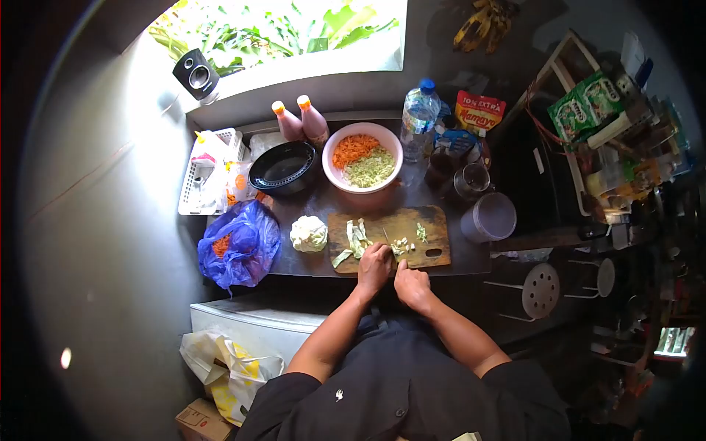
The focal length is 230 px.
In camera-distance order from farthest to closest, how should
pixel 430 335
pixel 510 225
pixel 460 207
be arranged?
pixel 460 207 > pixel 510 225 > pixel 430 335

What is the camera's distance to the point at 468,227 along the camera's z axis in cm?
63.4

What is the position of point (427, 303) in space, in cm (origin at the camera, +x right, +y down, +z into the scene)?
(13.2, 17.4, 45.6)

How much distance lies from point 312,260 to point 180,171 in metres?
0.56

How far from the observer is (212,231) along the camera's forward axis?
57.7 centimetres

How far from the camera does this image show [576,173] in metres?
0.39

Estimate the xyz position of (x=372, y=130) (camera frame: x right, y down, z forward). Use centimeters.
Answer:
(1.8, -28.9, 65.7)

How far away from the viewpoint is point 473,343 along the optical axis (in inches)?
14.28

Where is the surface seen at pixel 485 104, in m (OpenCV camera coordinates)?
(0.317, -0.318, 0.484)

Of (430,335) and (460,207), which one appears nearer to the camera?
(430,335)

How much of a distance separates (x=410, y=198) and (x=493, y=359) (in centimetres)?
50.2

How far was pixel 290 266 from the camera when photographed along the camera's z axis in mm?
658

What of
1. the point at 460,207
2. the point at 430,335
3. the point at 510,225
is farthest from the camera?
the point at 460,207

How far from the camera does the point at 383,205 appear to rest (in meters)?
0.68

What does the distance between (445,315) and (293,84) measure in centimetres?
71.8

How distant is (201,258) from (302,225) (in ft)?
1.14

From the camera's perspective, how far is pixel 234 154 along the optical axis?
622mm

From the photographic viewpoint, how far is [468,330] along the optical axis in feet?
1.24

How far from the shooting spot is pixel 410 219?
653mm

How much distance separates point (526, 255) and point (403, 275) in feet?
2.90

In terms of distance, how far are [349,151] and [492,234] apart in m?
0.48
